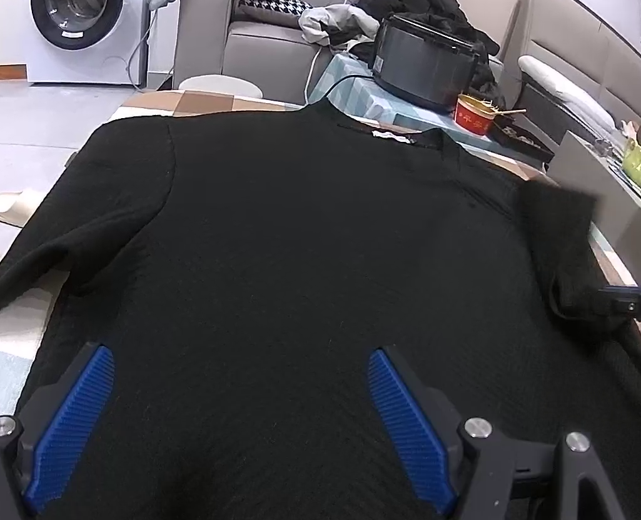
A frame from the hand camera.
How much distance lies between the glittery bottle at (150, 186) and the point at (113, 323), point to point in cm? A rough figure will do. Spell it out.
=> not in view
For this image, determine the depth of the rice cooker. Report lengths in cm. A rough figure will do. Spell it out.
=> one hundred two centimetres
Point to a black knit sweater.
=> (282, 239)
